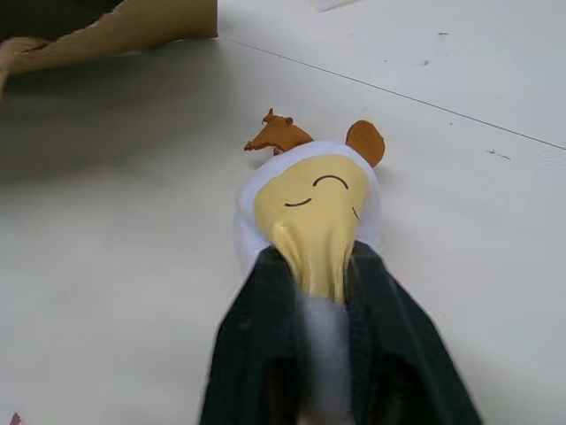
Query: What's the camera depth reading for the spot at pixel [272, 242]? Tell me briefly.
Result: The spot at pixel [272, 242] sits 8.8 centimeters from the camera.
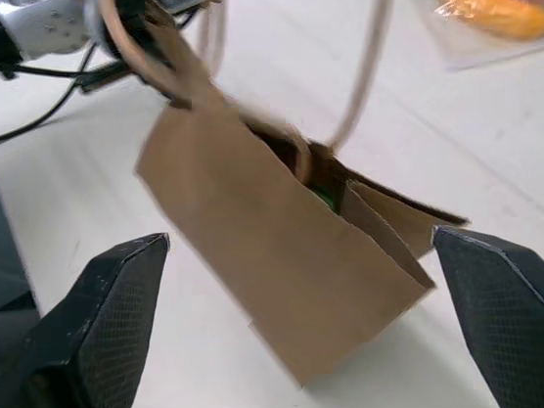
Query: What's the camera depth reading for the spot at pixel [89, 189]? Tell me briefly.
Result: The spot at pixel [89, 189] sits 35.3 centimeters from the camera.
